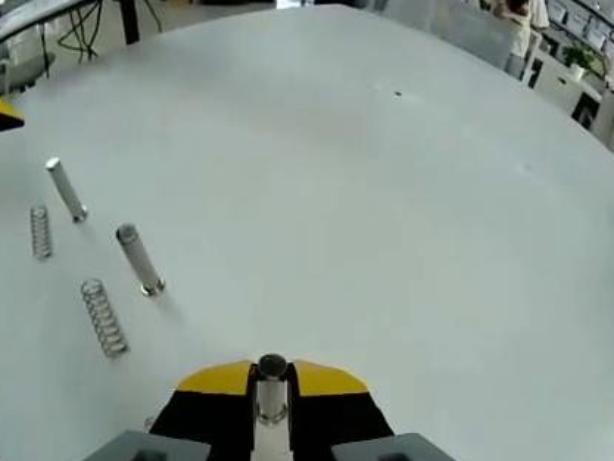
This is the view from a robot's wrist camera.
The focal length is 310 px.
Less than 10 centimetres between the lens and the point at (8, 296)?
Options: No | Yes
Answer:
No
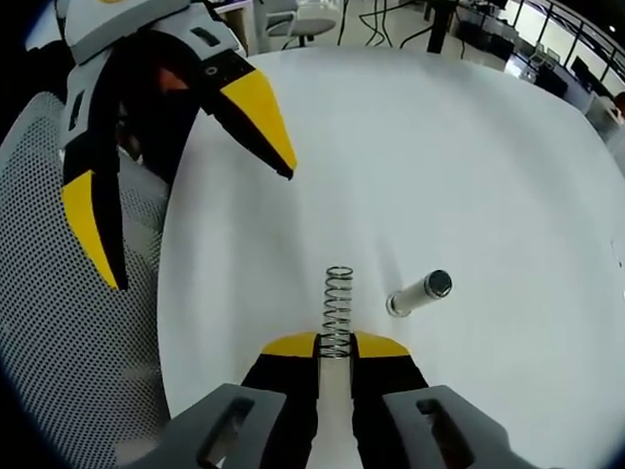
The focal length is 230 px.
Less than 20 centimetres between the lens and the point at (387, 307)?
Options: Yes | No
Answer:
Yes
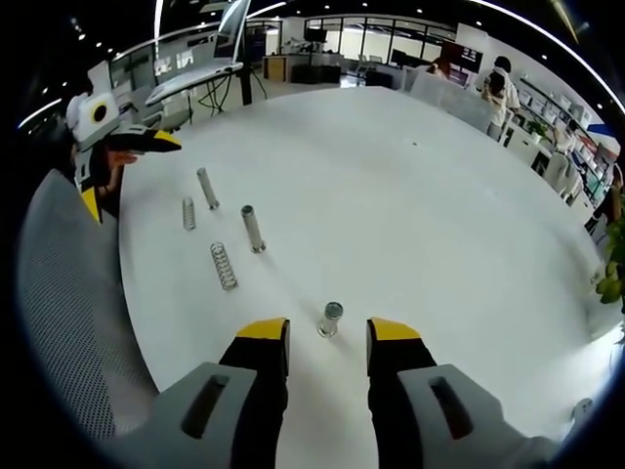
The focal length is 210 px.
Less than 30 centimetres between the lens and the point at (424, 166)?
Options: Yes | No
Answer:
No
